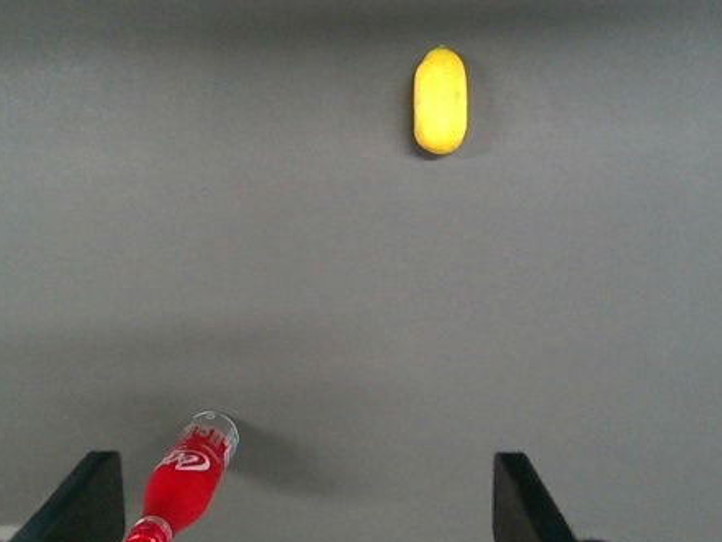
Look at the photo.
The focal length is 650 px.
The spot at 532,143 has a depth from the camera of 56.2 cm.
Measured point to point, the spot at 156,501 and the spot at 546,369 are 35.0 cm apart.
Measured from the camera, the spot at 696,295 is 59.0 cm away.
